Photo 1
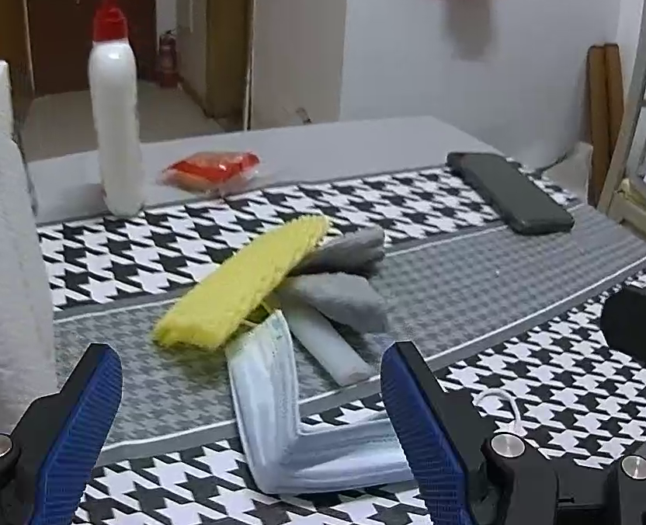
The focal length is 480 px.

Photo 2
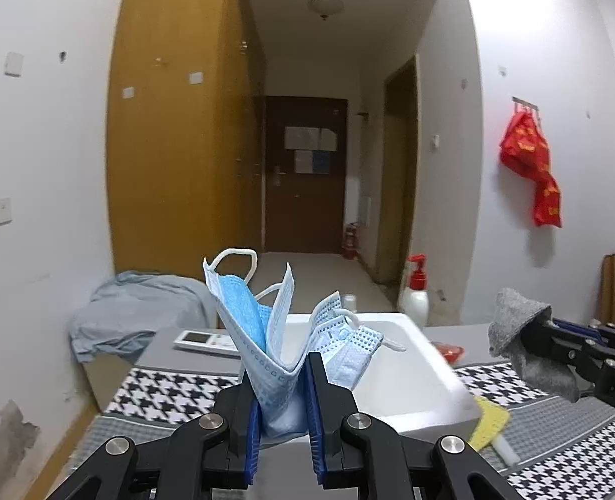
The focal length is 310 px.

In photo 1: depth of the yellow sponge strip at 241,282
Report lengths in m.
0.274 m.
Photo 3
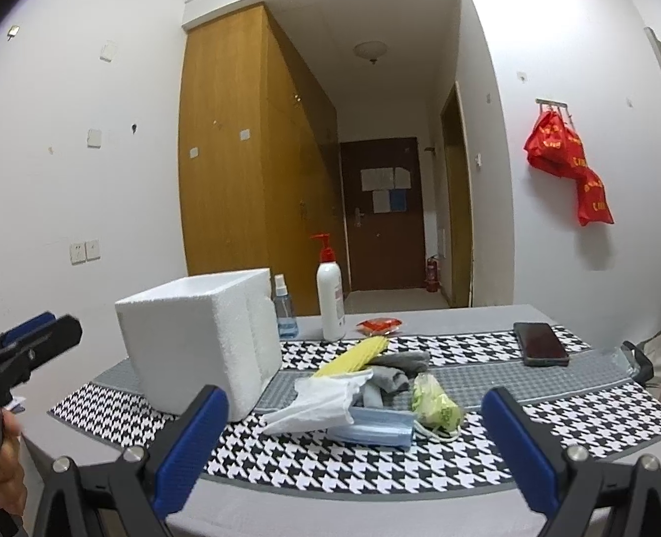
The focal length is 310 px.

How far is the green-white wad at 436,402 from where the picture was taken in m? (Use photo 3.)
0.273 m.
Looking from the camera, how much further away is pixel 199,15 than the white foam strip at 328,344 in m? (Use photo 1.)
2.381 m.
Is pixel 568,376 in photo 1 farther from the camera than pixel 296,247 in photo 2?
No.
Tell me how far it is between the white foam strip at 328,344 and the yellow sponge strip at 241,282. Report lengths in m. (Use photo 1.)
0.061 m.
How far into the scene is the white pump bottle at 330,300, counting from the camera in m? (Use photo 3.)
0.551 m.
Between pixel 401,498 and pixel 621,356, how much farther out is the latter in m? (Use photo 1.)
0.086 m.
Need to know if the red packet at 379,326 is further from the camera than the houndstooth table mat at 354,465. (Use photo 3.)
Yes.
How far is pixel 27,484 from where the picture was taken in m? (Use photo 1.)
0.063 m.
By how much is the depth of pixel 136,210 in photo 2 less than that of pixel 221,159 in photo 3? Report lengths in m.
0.264 m.
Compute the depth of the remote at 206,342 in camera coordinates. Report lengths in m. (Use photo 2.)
0.515 m.
